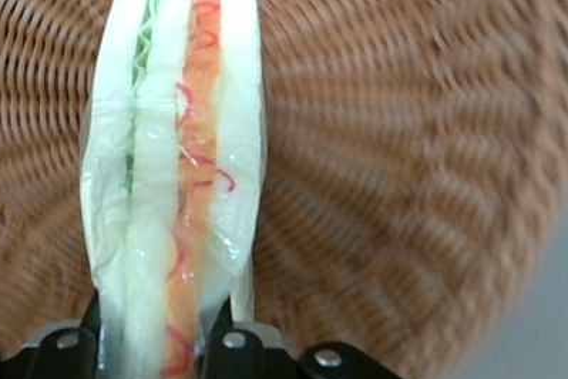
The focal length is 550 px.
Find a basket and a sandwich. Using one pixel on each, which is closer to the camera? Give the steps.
Basket: pixel (420, 84), depth: about 23.2 cm
Sandwich: pixel (172, 185), depth: about 14.4 cm
Compare the depths: 14.4 < 23.2
Answer: sandwich
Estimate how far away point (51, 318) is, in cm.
25.4
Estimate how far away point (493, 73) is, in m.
0.204
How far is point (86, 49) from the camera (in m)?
0.248
